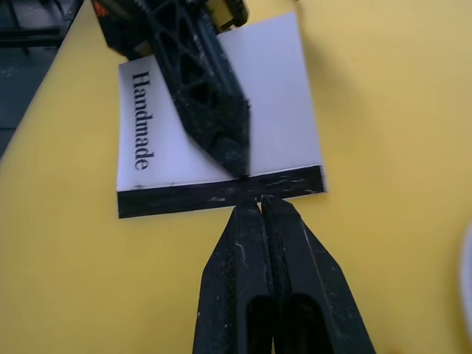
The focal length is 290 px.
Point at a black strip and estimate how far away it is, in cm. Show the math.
Position in the image: (304, 181)
Edge pixels: (119, 206), (322, 179)
Span in pixels = √((322 − 119)² + (206 − 179)²) = 205 px
Real span ≈ 8.0 cm
Distance = focal length × real span / span in pixels = 290 × 8.0 / 205 = 11.3 cm
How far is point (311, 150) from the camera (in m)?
0.114
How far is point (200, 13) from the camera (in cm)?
11.3
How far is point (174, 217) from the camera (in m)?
0.110
